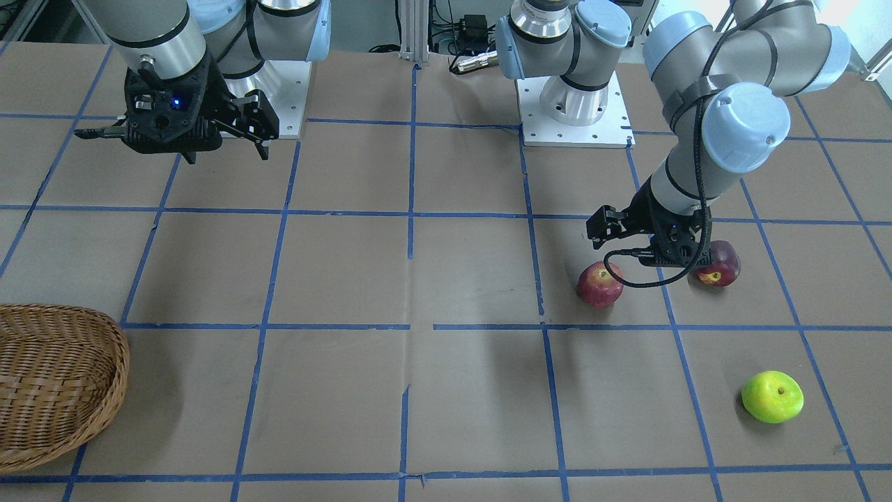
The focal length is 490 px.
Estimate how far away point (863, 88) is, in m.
1.220
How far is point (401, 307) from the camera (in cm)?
86.7
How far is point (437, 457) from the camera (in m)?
0.747
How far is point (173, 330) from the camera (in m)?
0.831
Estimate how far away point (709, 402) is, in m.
0.811
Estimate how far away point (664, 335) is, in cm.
86.6
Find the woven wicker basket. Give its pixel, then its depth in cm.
(63, 370), 77.0 cm
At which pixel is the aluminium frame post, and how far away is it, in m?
(414, 14), 1.090 m
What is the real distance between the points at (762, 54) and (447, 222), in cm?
58.1
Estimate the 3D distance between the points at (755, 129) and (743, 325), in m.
0.558
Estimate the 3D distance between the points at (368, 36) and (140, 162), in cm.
153.8
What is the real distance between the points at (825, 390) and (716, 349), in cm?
18.4
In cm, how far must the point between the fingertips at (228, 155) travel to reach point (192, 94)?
16.9
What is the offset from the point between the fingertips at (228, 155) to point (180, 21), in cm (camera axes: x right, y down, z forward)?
4.8, -7.8, -20.0
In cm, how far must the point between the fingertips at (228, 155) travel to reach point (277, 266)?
30.7
